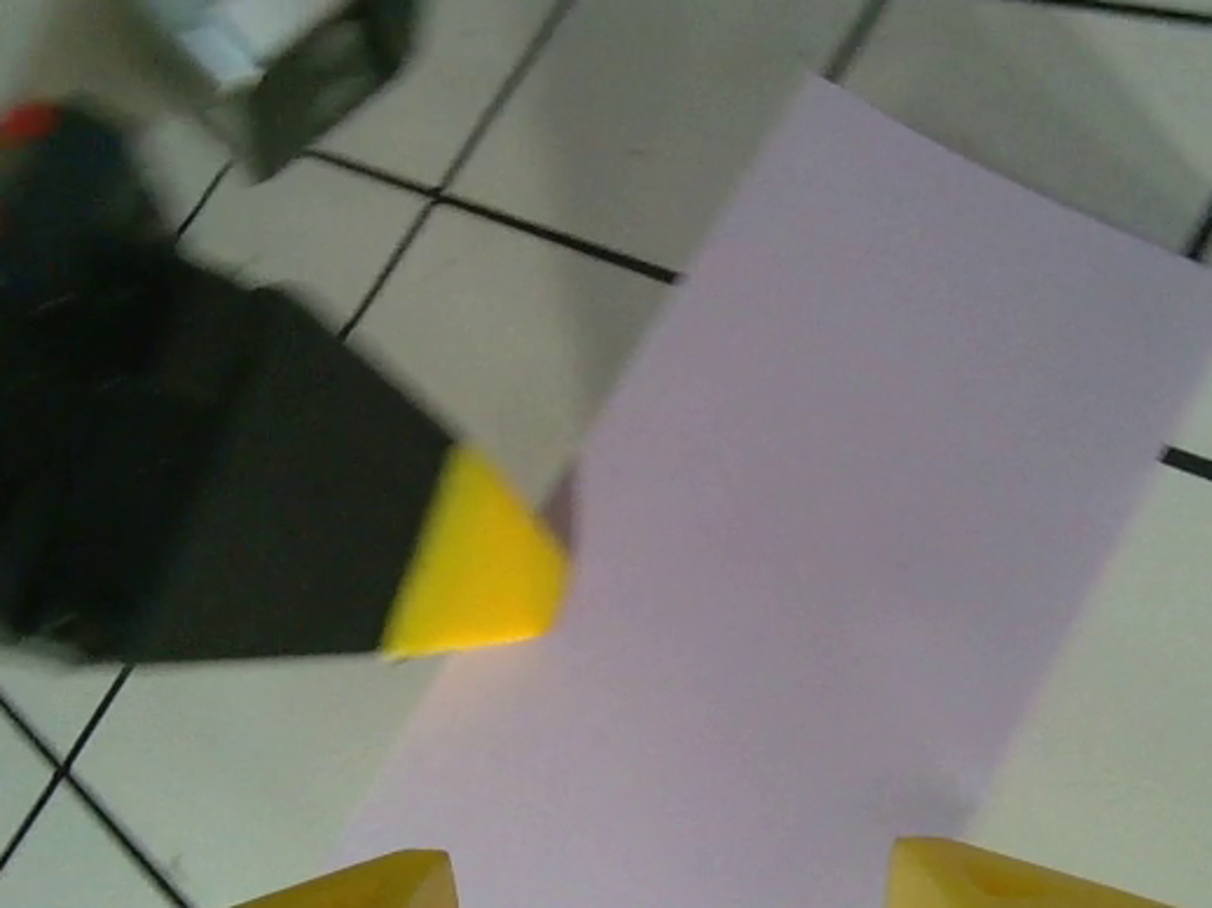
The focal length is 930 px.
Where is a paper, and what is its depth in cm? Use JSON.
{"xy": [876, 438], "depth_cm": 20.3}
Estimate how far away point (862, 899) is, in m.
0.174
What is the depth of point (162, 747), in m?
0.251
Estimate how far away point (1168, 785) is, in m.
0.162
